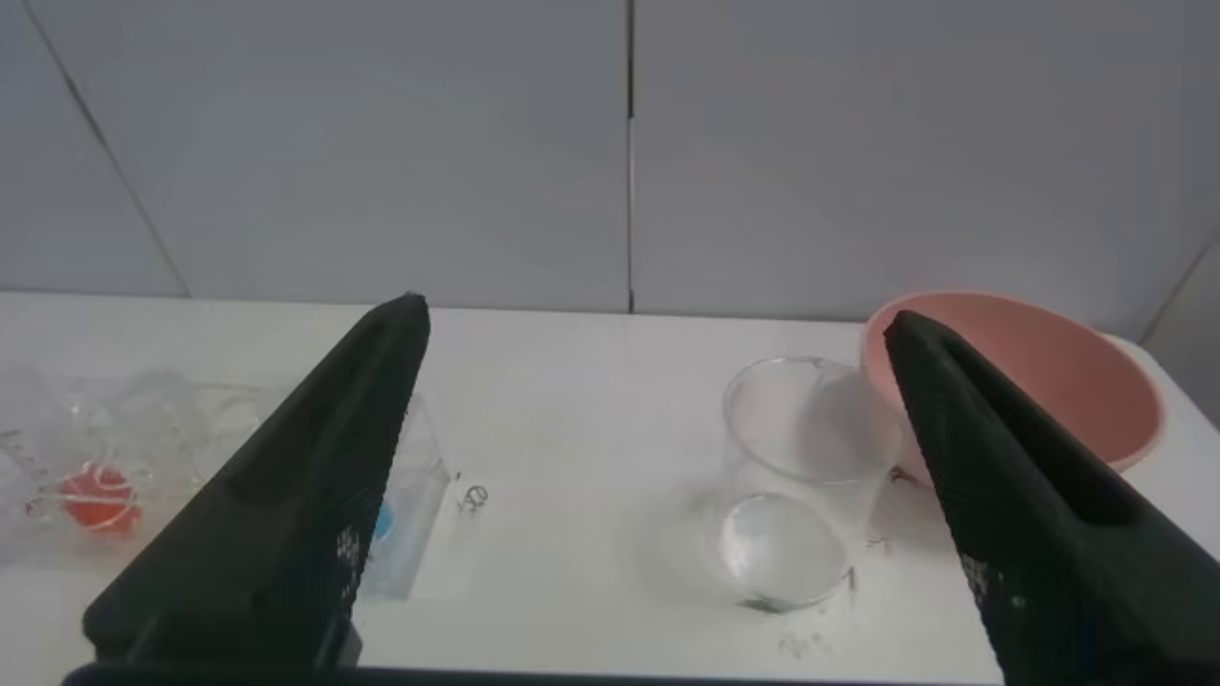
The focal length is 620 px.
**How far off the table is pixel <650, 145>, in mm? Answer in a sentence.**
Its height is 144 mm.

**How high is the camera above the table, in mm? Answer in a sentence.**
The camera is at 305 mm.

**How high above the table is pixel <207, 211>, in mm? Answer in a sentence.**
It's 85 mm up.

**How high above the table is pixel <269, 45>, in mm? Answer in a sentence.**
Its height is 210 mm.

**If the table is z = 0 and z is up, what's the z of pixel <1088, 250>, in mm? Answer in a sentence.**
It's 72 mm up.

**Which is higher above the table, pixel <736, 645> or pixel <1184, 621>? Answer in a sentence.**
It's pixel <1184, 621>.

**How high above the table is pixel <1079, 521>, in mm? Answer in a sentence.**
Its height is 238 mm.

